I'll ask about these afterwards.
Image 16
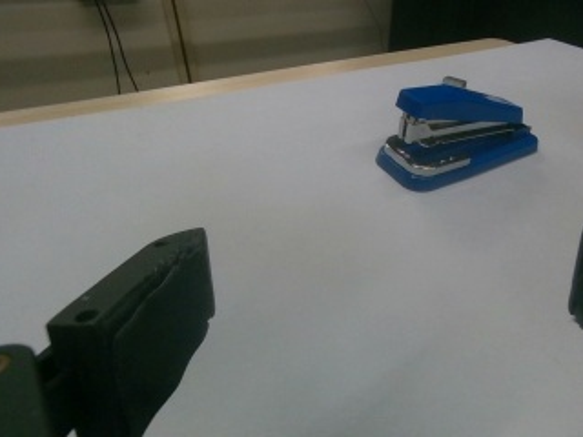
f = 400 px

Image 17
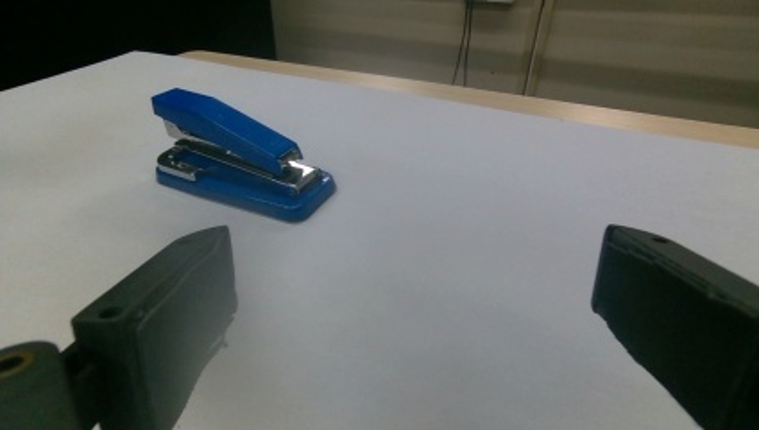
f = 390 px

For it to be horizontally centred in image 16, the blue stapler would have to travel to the left.
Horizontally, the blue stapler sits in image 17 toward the left.
